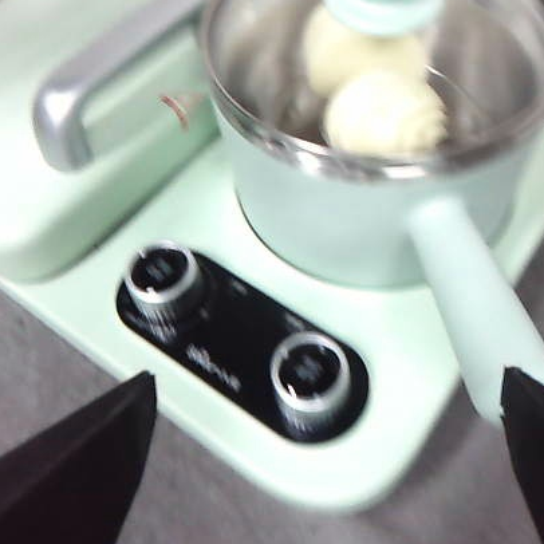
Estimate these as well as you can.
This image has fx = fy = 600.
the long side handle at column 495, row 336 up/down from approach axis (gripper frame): Down by 3 cm.
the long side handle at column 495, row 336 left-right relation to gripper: Right.
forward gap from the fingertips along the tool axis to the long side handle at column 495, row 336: 8 cm.
